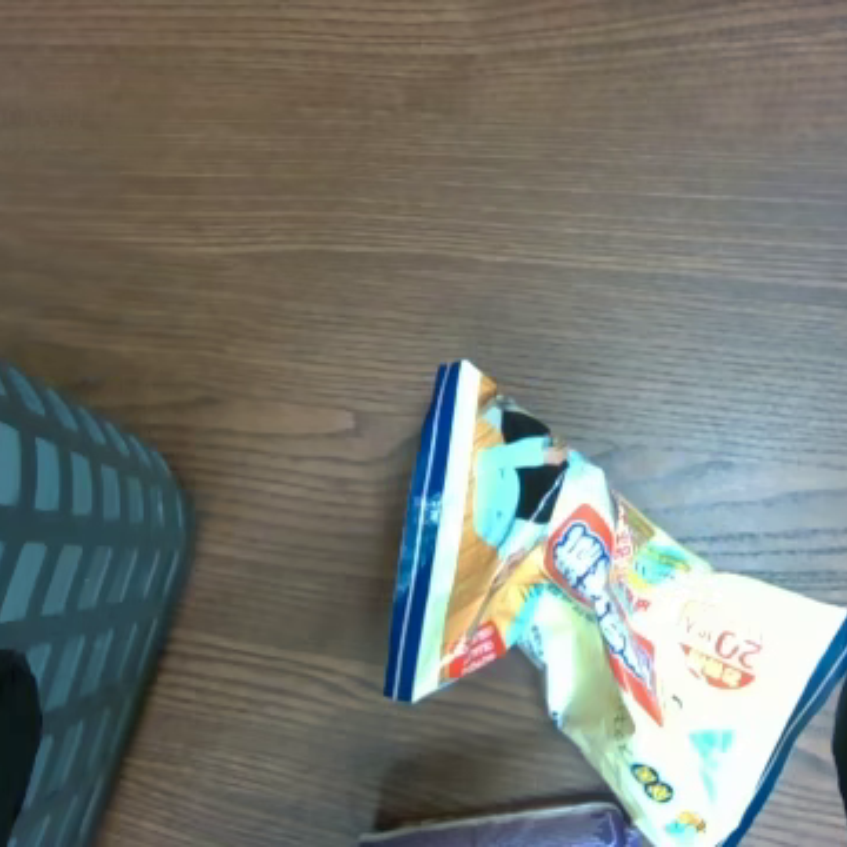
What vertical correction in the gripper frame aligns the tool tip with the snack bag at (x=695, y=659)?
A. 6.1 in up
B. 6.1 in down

B.

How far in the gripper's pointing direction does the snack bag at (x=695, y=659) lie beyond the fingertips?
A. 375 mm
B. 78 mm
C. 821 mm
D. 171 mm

D.

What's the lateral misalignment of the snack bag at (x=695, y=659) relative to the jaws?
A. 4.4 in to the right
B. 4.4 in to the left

A.

